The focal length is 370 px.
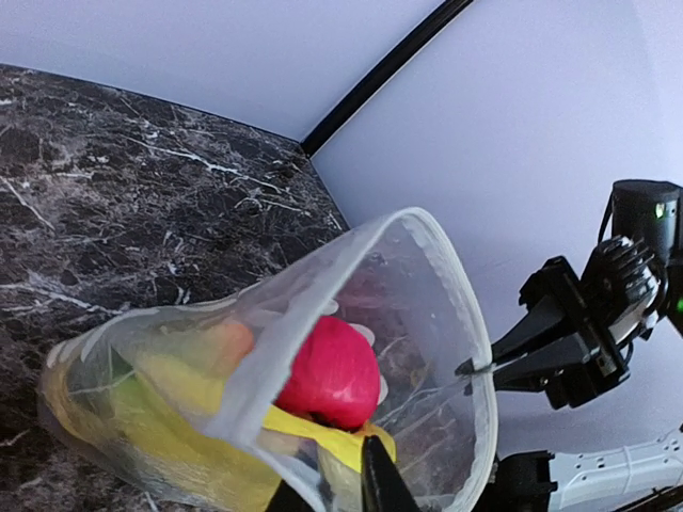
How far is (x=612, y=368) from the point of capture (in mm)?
180

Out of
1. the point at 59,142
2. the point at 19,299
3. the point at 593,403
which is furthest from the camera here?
the point at 593,403

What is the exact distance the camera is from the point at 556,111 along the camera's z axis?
20.76 inches

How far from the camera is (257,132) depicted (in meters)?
0.676

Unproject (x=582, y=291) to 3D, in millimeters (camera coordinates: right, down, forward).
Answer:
(168, 23, 206)

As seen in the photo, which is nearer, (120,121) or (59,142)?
(59,142)

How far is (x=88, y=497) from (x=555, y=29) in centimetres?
90.8

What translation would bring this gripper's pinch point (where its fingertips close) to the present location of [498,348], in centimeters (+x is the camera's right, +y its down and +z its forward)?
(9.9, 0.1, 11.0)

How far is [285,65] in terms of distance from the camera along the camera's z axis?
61.6 cm

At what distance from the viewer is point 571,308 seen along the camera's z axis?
20.1cm

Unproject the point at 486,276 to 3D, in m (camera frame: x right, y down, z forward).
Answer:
(0.273, 0.034, 0.612)

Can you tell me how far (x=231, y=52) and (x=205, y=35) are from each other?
60 mm

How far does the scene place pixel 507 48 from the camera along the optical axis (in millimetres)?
572

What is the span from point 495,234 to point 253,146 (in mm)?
459

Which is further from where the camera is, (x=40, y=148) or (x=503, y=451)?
(x=503, y=451)

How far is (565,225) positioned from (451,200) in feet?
0.705

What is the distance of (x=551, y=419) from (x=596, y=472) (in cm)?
25.0

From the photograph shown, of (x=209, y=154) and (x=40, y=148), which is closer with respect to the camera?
(x=40, y=148)

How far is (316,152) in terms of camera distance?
33.11 inches

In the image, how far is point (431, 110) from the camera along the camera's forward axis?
672 millimetres

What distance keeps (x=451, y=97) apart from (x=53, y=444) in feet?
2.532

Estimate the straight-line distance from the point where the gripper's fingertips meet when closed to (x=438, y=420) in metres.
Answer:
0.141

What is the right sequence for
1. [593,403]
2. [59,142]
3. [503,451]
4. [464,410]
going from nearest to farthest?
[464,410] → [59,142] → [593,403] → [503,451]

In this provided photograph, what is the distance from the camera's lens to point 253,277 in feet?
1.435

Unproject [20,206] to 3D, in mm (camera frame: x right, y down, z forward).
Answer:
(-296, -48, 258)

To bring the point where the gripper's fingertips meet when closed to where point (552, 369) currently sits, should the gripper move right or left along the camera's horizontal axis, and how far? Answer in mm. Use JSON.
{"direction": "right", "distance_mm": 131}

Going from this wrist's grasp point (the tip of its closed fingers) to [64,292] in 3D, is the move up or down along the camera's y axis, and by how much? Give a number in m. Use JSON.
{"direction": "up", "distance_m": 0.024}
